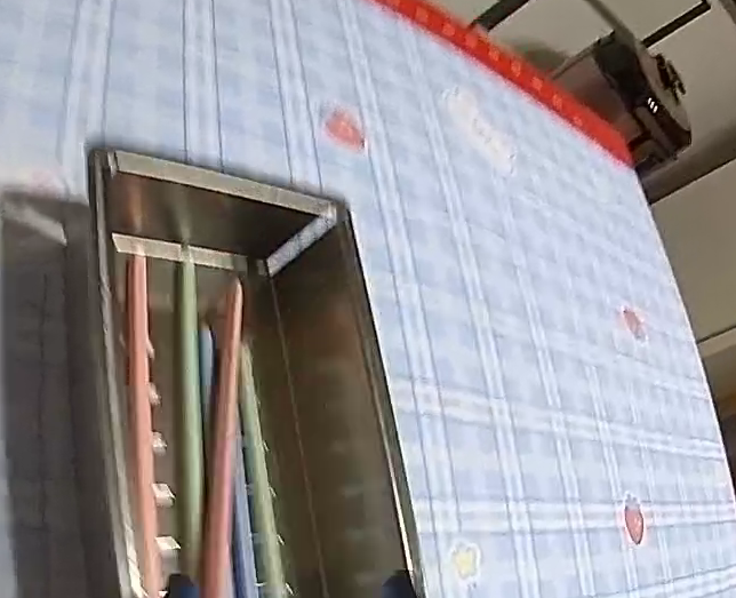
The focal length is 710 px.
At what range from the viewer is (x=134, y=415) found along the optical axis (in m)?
0.20

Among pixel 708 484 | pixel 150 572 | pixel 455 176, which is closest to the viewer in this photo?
pixel 150 572

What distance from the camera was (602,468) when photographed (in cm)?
37.5

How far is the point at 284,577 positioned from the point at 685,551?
0.32 m

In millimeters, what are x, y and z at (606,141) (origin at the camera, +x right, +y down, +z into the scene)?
(226, -155, 632)

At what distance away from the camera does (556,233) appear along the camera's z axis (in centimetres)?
45.7

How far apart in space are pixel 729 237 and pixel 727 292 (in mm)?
148

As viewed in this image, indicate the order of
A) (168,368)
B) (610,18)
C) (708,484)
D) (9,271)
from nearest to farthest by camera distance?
(9,271) < (168,368) < (708,484) < (610,18)

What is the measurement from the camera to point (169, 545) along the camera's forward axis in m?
0.19

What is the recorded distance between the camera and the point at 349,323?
9.12 inches

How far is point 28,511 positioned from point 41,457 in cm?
1.6

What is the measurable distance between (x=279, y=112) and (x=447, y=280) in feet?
0.37

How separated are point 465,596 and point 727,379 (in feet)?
6.22

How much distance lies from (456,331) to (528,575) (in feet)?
0.39

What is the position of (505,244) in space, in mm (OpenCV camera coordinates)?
(79, -33, 401)

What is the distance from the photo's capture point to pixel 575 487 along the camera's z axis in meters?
0.35

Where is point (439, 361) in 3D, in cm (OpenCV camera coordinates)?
(3.2, 2.7, 31.2)

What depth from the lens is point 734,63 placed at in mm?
1591

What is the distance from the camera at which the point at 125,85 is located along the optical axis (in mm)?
260

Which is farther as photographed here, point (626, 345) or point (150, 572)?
point (626, 345)

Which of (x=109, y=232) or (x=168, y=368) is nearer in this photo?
(x=109, y=232)

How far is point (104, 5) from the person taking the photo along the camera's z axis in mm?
274

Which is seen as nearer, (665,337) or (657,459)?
(657,459)
